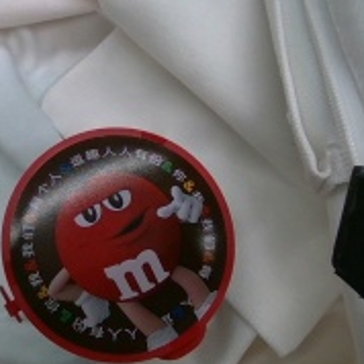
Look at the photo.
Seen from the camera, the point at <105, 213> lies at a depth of 118 millimetres.
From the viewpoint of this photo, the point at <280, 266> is 184 millimetres away.
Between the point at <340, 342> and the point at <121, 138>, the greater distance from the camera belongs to the point at <340, 342>.
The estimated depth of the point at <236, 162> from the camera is 204 millimetres.
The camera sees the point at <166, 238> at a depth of 121 millimetres.
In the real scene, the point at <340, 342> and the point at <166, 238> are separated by 119 millimetres, point to point.
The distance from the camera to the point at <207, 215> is 127 millimetres.
